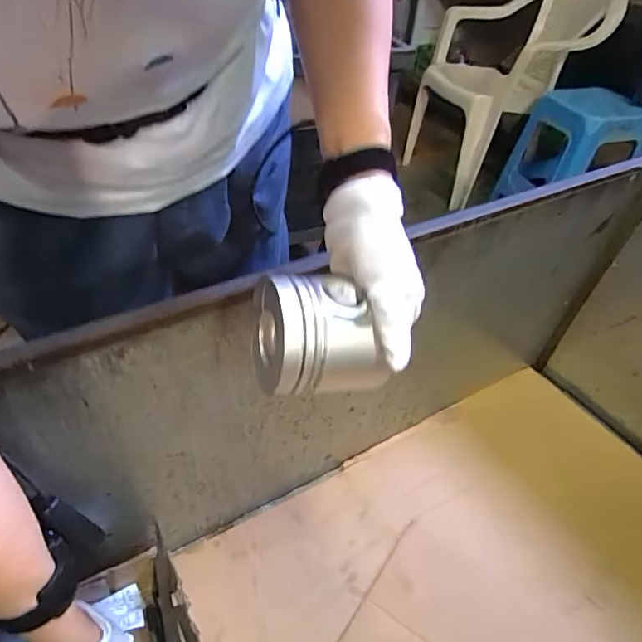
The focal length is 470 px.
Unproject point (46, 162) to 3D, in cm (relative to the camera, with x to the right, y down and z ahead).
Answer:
(-22.0, -12.4, 37.5)

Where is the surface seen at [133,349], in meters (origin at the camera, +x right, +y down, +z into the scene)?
(-0.177, 0.028, 0.425)

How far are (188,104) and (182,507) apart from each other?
1.651 feet

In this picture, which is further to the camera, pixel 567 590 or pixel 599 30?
pixel 599 30

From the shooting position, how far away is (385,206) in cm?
36.9

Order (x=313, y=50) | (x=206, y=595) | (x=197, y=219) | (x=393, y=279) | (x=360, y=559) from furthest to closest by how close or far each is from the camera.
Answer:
(x=360, y=559) > (x=206, y=595) > (x=197, y=219) > (x=313, y=50) > (x=393, y=279)

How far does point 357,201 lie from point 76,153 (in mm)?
226

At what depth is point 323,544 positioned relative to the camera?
0.731 metres

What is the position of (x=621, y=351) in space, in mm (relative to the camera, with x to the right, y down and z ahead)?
(533, 62, 901)

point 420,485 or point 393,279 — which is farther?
point 420,485

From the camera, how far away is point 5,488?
11.32 inches

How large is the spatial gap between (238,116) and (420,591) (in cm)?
67.7

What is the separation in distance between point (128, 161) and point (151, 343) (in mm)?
158

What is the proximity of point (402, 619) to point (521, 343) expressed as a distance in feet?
1.895

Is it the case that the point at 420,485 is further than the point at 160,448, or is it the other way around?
the point at 420,485

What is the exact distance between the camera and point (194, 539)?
2.293 ft

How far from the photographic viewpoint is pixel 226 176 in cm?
49.3

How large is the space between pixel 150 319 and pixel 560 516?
89.3 cm

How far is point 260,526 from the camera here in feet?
2.432

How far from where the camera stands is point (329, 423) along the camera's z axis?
2.341 feet

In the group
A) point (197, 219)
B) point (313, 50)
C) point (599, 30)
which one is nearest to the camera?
point (313, 50)

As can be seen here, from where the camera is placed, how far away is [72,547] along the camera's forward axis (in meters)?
0.357

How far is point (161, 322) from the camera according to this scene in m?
0.433
